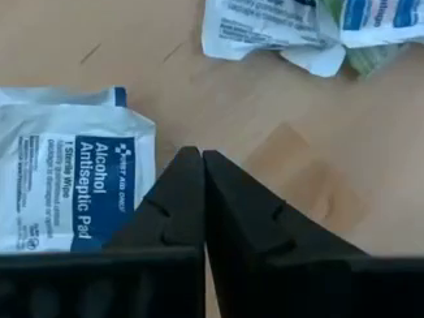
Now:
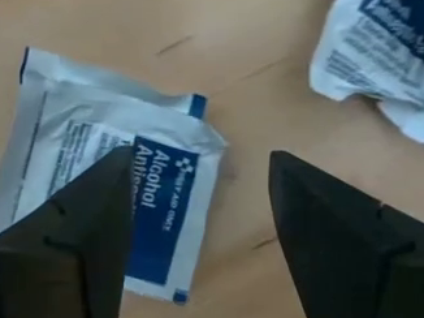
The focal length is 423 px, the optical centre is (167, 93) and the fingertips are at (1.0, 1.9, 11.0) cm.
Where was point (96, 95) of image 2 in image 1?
[35, 110]
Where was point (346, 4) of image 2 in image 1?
out of view
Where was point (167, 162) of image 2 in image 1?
[107, 151]
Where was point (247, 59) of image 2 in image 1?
[156, 46]
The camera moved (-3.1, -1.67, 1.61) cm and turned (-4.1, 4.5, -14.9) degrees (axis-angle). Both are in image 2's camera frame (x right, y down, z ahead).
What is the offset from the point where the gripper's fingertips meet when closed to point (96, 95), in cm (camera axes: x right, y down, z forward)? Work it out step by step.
In image 1: (35, 110)
Lens distortion: small
Corrected for the turn = (35, 110) rotated by (4.1, -4.5, 14.9) degrees = (2, 40)
Parallax in x = 2 − 96 = -94 px
Pixels from centre = 2 − 167 = -165 px
Depth = (focal length × move right − pixels from centre × move ahead) / parallax = (423 × (-3.1) − (-165) × 1.61) / (-94) = (-1311.3 − (-265.65)) / (-94) = -1045.65 / (-94) = 11.1 cm
Right of the camera = (x − centre x) × depth / focal length = (96 − 167) × 11.1 / 423 = -1.9 cm
Down from the camera = (y − centre y) × depth / focal length = (95 − 93) × 11.1 / 423 = 0.1 cm
From the fingertips = (right, down, depth) − fingertips = (-1.9, 0.1, 11.1) − (1.0, 1.9, 11.0) = (-2.9, -1.8, 0.1) cm
Between the fingers? maybe
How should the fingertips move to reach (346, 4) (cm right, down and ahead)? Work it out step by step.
In image 1: out of view, so can't triangulate
Depth ≈ 10.9 cm
Right of the camera = (x − centre x) × depth / focal length = (346 − 167) × 10.9 / 423 = 4.6 cm
Down from the camera = (y − centre y) × depth / focal length = (4 − 93) × 10.9 / 423 = -2.3 cm
From the fingertips = (right, down, depth) − fingertips = (4.6, -2.3, 10.9) − (1.0, 1.9, 11.0) = (3.6, -4.2, -0.1) cm
Between the fingers? no
